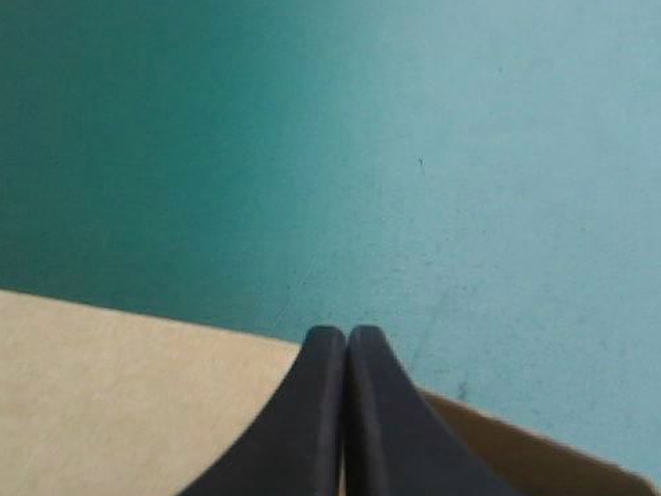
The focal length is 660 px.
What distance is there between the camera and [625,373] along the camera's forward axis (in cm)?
36.5

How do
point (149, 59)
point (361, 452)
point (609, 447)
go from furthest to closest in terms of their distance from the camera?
point (149, 59) → point (609, 447) → point (361, 452)

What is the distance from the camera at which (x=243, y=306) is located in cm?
41.4

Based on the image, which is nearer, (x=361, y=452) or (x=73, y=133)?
(x=361, y=452)

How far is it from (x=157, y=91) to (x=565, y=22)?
29.5cm

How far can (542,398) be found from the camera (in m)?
0.367

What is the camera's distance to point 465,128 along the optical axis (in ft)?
1.426

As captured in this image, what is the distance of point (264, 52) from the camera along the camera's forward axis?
1.577 feet

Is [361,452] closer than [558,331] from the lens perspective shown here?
Yes

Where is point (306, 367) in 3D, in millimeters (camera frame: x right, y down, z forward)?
(-4, 18, 102)

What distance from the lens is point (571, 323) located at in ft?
1.243

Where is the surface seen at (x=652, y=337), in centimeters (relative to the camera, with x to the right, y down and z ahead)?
(17.7, 4.9, 37.0)

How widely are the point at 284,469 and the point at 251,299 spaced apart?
34.2 cm

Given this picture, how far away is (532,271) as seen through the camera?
0.393 m

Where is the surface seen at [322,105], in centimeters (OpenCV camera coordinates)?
(-0.6, -10.0, 45.8)

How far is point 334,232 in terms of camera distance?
1.386ft

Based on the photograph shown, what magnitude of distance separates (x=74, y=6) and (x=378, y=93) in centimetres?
25.8

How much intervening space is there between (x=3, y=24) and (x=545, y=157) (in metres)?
0.422

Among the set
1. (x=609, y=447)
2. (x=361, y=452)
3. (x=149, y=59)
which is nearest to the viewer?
(x=361, y=452)

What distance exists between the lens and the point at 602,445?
0.355 meters

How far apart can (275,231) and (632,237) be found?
21.7 cm

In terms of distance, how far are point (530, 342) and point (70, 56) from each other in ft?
1.271
